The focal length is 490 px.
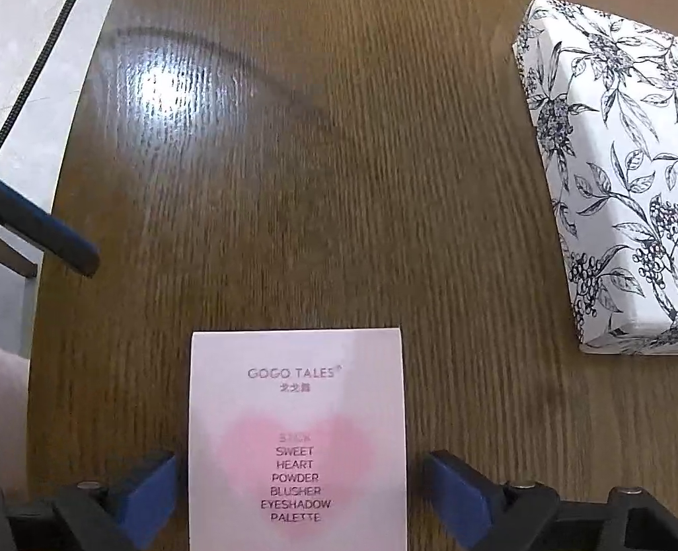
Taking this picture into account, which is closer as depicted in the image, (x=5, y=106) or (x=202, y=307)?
(x=202, y=307)

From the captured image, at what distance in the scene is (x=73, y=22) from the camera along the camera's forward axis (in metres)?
1.252

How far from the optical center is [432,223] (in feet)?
0.595

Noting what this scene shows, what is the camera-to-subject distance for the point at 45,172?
1.043 metres

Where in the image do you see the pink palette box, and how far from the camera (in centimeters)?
(299, 453), 12.8 centimeters

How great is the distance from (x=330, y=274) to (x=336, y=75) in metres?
0.095

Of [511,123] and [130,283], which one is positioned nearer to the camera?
[130,283]

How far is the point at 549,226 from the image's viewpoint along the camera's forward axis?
184 millimetres

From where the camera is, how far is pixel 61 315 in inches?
6.44

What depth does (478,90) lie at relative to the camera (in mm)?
207

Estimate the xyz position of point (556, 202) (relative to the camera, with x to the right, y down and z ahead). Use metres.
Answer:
(0.087, -0.031, 0.183)

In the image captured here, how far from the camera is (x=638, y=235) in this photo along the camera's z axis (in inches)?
5.63

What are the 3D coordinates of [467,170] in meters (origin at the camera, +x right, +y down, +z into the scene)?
(0.052, -0.043, 0.190)

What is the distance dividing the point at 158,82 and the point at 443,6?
0.149m

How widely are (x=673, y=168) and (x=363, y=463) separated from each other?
6.21 inches

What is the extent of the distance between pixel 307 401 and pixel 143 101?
0.154 meters

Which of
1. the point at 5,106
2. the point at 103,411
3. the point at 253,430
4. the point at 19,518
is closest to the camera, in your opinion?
the point at 19,518

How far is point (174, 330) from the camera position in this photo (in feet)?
0.535
